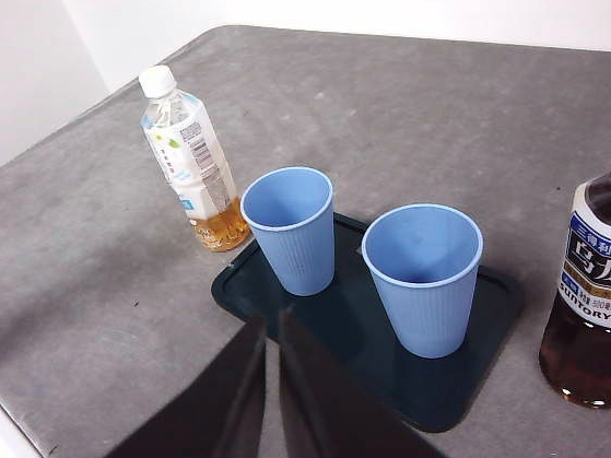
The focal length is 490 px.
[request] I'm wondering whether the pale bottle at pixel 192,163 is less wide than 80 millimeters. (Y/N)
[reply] Y
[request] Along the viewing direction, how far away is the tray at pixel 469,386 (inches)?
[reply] I'd estimate 14.9 inches.
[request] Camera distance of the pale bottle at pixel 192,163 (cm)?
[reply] 46.8 centimeters.
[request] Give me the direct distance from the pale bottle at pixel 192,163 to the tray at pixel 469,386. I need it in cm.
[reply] Roughly 30.2 centimeters in a straight line.
